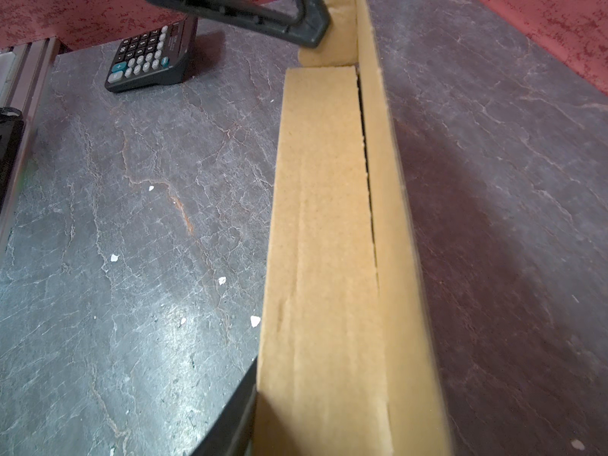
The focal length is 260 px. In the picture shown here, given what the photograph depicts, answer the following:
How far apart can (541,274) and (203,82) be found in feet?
1.50

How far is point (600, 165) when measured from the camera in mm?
252

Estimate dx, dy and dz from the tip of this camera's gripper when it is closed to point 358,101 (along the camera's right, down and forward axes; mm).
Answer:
(22, -104, 24)

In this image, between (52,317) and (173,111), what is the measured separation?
256 millimetres

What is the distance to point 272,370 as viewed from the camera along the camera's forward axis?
7.5 centimetres

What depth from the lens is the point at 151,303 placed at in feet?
0.80

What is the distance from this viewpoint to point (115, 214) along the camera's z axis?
29.1 centimetres

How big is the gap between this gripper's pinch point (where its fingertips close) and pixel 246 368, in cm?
13.7

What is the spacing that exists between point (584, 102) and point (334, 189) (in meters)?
0.41

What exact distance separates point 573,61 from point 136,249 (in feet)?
1.98

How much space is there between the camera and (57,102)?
15.39 inches

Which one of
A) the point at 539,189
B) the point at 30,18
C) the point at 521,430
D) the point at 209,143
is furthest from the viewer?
the point at 30,18

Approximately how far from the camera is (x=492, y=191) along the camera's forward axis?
0.832ft

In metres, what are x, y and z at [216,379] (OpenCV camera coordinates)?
(-0.068, 0.111, 0.209)

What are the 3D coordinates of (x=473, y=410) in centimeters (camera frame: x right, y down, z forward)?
(12.2, 12.2, 18.0)

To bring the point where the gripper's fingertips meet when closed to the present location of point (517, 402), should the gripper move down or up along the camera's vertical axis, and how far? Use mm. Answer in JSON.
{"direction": "down", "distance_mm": 70}

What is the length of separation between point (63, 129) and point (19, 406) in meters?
0.31

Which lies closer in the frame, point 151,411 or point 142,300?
point 151,411

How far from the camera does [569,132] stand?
0.28 meters

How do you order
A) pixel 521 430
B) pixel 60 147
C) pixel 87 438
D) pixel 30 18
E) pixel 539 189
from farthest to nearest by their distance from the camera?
1. pixel 30 18
2. pixel 60 147
3. pixel 539 189
4. pixel 87 438
5. pixel 521 430

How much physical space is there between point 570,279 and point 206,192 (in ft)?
1.17

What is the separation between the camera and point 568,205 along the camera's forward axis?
23.8 cm

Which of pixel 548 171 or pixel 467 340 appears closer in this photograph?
pixel 467 340

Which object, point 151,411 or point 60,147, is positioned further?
point 60,147

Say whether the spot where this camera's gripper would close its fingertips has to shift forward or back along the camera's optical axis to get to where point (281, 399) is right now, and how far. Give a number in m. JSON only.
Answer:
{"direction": "back", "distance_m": 0.024}

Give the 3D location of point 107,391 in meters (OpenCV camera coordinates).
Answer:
(-0.154, 0.120, 0.215)

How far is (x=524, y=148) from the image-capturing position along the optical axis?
0.27 m
